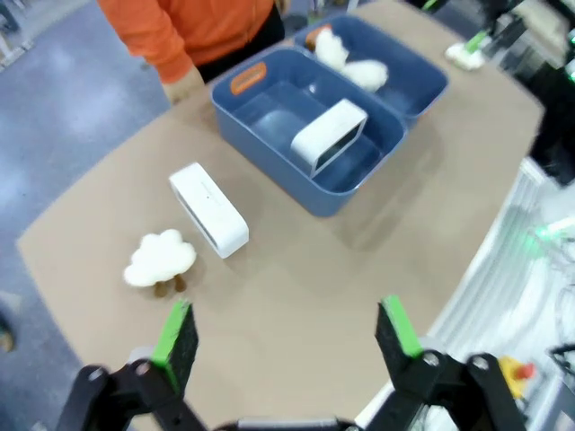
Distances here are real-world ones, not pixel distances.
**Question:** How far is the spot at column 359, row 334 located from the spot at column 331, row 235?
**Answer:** 15.7 cm

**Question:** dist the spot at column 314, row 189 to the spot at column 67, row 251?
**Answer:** 40.9 cm

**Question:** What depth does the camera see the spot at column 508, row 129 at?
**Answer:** 64.7 cm

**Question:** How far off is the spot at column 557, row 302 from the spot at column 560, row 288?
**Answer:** 4.2 cm

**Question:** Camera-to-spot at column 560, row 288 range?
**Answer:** 65.8 cm

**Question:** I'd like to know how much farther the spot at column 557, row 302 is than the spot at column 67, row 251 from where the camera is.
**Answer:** 19.3 cm

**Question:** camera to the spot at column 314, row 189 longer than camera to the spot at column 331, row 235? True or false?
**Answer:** False

